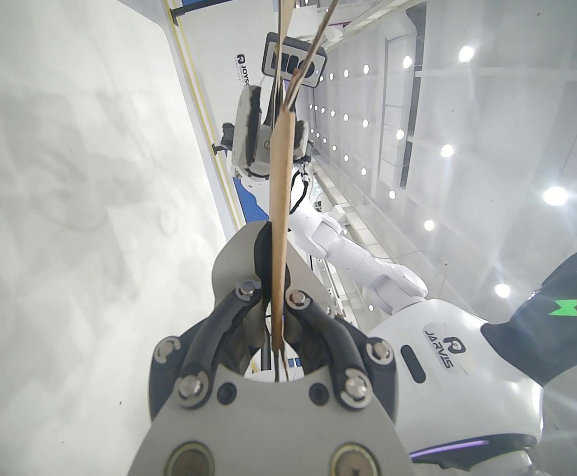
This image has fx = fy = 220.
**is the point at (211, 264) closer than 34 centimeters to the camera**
no

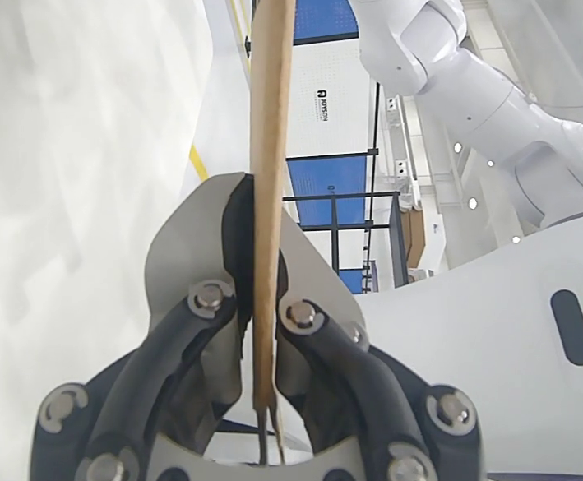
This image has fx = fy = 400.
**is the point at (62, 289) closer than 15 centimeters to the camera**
no

